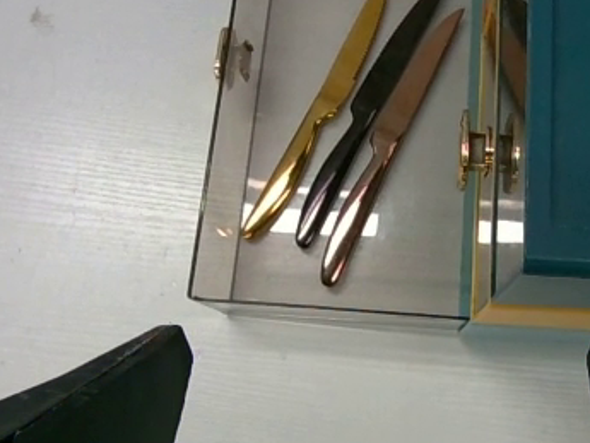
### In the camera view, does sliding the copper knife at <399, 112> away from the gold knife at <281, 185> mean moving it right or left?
right

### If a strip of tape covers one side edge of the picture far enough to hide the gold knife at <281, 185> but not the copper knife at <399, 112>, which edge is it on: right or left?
left

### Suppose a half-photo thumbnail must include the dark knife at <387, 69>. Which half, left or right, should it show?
right

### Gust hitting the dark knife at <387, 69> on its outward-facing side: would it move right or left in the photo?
left

